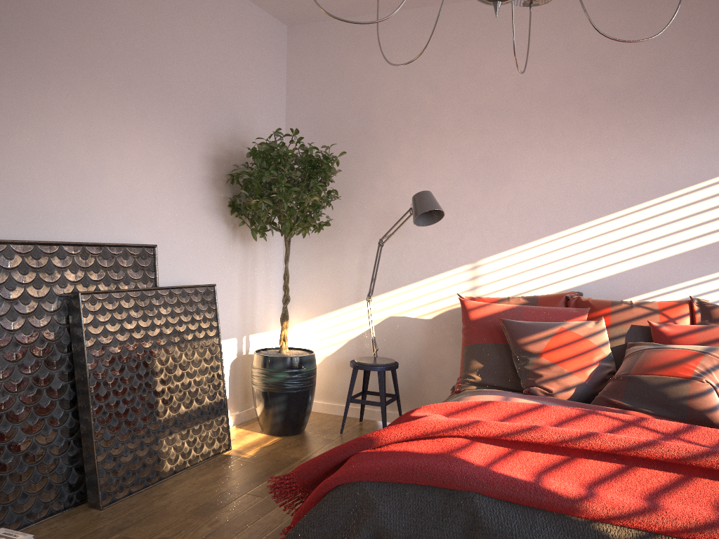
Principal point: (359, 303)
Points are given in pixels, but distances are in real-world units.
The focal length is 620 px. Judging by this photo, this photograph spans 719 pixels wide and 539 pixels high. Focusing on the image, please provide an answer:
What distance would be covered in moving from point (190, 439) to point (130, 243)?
1136 millimetres

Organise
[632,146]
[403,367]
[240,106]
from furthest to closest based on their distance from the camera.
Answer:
[403,367] > [240,106] > [632,146]

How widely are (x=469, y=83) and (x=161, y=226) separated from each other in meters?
2.21

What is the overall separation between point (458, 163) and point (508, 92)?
539 mm

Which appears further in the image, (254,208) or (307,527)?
(254,208)

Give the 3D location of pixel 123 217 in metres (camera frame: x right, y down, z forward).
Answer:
(-1.25, -0.46, 3.30)

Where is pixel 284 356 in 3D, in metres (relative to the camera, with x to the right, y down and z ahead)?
(-0.50, 0.35, 4.12)

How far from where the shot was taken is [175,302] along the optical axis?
3.47 m

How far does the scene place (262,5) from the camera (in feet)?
14.1

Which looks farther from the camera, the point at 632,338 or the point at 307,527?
the point at 632,338

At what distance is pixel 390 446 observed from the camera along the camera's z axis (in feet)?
7.84

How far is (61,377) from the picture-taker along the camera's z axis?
2.86 metres

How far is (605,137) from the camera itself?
151 inches

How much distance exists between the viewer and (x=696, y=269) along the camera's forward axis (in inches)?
145

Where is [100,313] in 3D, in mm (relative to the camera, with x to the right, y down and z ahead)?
(-1241, 46, 2974)

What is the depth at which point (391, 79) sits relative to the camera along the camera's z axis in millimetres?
4371

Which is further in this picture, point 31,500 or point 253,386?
point 253,386

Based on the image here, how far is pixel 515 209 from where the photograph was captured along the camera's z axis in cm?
408

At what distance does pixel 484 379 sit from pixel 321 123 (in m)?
2.34

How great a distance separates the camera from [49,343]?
280 centimetres

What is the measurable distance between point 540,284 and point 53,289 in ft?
9.34

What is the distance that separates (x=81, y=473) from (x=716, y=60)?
4082 mm

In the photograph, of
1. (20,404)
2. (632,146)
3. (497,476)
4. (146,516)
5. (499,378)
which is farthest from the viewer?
(632,146)
